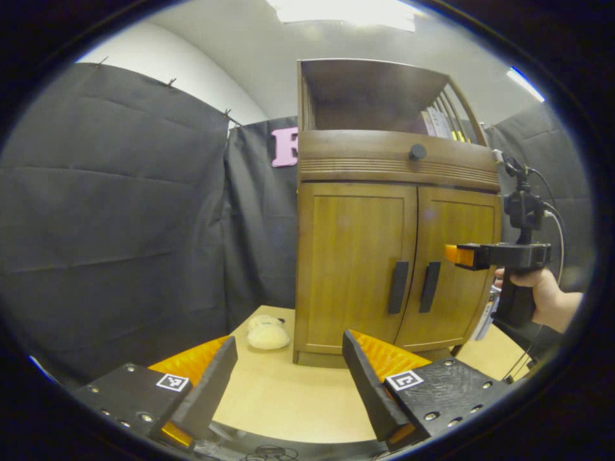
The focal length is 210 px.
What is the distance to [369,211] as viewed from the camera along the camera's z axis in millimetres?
428

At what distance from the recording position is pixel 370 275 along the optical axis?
0.44 m

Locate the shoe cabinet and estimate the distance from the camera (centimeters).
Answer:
[396, 256], 43.0 centimeters

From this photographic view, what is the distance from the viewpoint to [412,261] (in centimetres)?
42.8

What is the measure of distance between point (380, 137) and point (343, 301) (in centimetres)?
44.5

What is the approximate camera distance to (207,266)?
1172 millimetres

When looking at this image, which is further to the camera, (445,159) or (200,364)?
(445,159)

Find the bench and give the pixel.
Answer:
[284, 403]

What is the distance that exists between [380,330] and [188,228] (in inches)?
43.34

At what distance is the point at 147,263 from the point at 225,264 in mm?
596

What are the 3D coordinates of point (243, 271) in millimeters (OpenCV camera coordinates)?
(-429, 317, 1301)

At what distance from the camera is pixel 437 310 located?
410 mm

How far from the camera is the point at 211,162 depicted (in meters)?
1.21

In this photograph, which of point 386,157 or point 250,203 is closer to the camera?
point 386,157

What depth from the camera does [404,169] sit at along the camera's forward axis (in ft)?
1.36

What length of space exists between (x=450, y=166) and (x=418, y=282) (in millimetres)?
332

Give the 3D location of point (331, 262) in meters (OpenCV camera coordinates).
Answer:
(0.054, 0.080, 0.441)

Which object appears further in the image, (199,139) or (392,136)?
(199,139)

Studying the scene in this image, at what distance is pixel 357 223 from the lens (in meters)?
0.43
